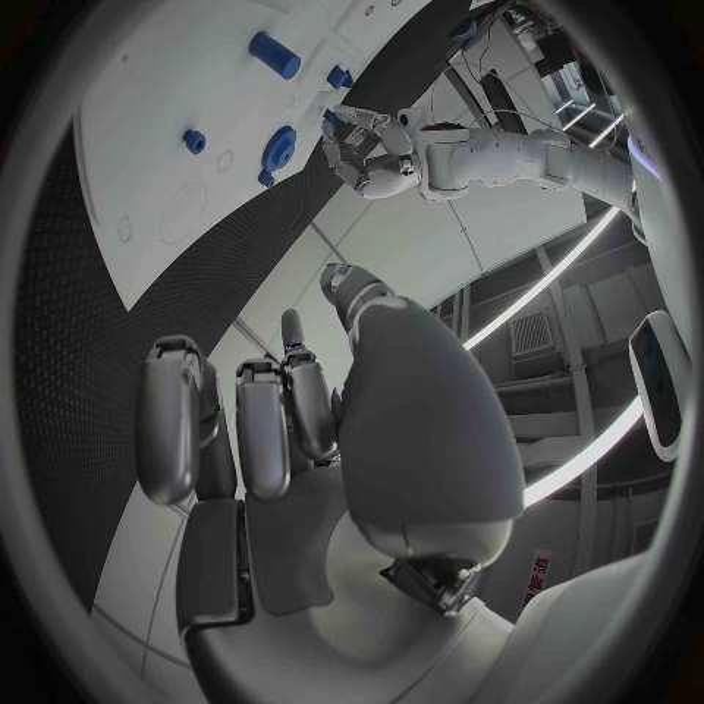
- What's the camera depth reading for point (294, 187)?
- 407 millimetres.
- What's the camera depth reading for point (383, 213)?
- 1114 millimetres.
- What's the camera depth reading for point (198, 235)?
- 196 millimetres.
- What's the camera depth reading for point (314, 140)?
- 293 millimetres.
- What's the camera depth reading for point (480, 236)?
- 1112 millimetres.
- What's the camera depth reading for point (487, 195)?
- 934 millimetres.
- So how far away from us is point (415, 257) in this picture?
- 1256 millimetres.
